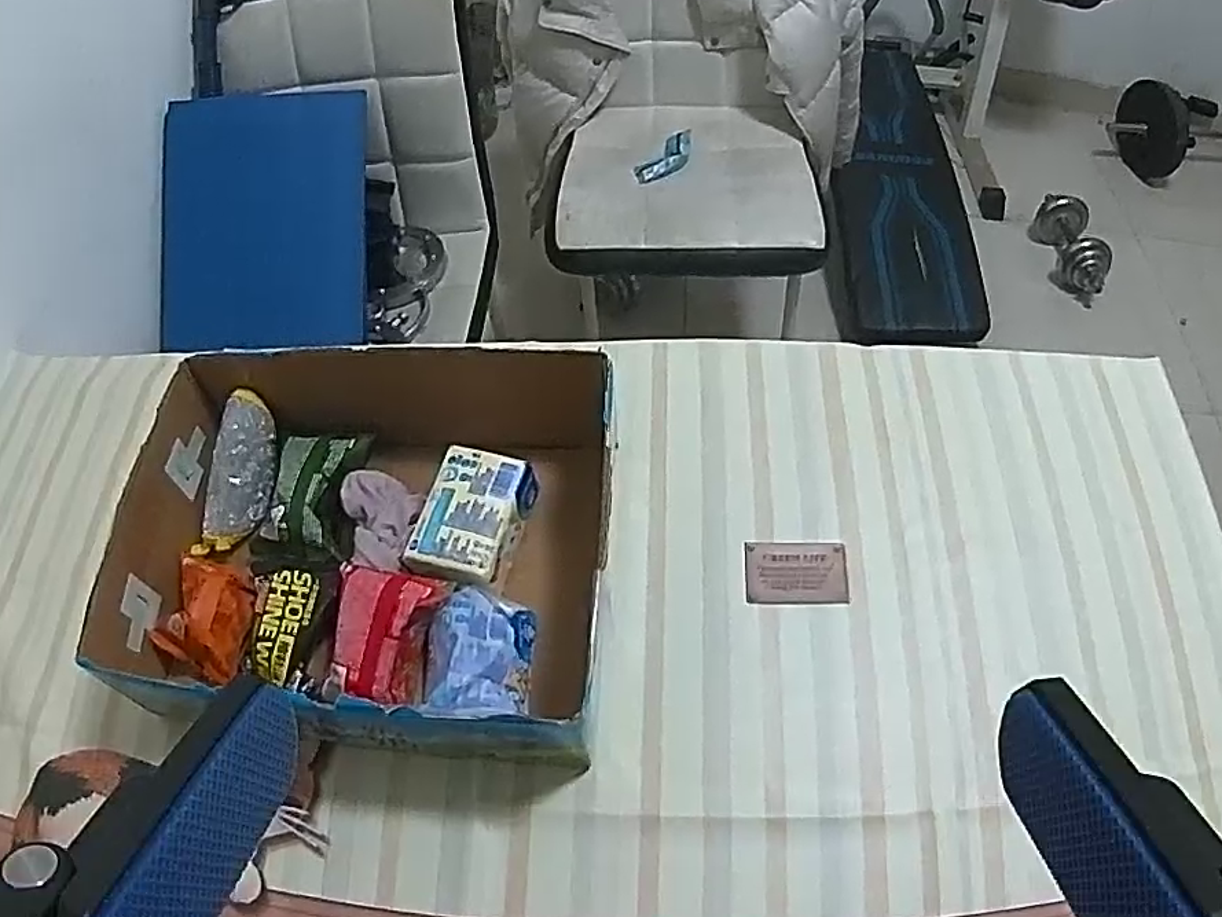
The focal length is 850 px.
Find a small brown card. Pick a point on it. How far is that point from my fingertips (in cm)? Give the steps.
Where the fingertips would meet: at (651, 672), depth ≈ 12.9 cm
Small brown card: at (796, 572), depth ≈ 59.4 cm
Ahead = object depth - fingertip depth = 59.4 - 12.9 = 46.5 cm
Right of the fingertips ≈ 10.7 cm
Down from the fingertips ≈ 5.9 cm
Distance = √(ahead² + right² + down²) = √(46.5² + 10.7² + 5.9²) = 48.1 cm
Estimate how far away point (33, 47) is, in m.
0.667
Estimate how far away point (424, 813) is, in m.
0.493
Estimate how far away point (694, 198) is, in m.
1.285
